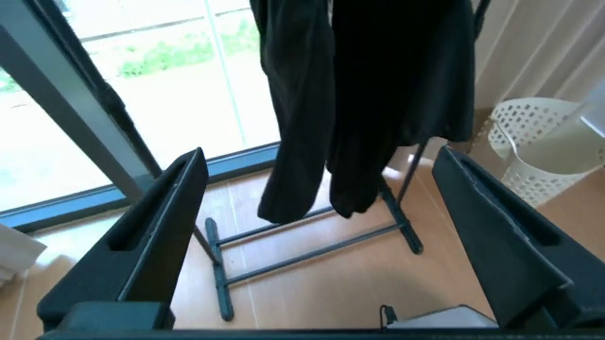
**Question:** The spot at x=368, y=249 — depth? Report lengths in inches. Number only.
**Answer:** 48

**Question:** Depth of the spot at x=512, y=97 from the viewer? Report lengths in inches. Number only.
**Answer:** 45

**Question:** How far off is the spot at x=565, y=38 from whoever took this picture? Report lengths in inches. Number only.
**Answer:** 37

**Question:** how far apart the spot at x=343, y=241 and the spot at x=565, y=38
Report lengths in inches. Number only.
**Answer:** 39

